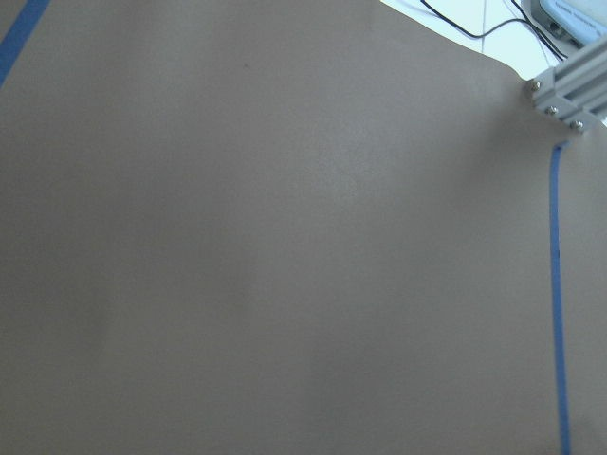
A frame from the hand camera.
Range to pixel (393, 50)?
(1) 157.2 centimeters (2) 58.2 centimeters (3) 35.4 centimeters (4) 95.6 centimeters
(3) 35.4 centimeters
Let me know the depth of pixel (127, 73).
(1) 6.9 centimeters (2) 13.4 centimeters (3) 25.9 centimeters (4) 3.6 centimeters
(3) 25.9 centimeters
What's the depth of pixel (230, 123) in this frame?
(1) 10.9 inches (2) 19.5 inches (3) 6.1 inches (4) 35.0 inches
(1) 10.9 inches
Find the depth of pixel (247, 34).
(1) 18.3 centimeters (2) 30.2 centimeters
(2) 30.2 centimeters
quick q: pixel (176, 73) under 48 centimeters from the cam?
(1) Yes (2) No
(1) Yes
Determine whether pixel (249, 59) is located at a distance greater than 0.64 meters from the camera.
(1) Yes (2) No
(2) No
